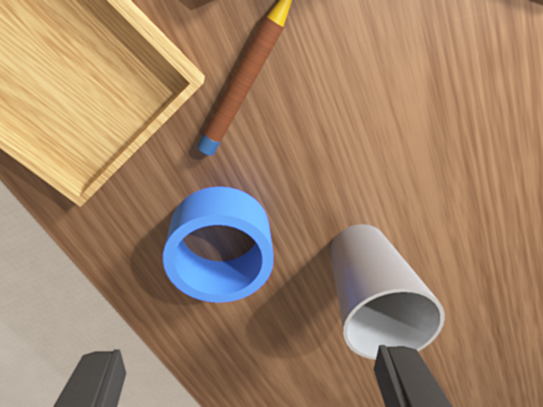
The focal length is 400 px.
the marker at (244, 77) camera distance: 30 centimeters
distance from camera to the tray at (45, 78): 30 centimeters
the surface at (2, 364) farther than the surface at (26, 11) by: 117 centimeters
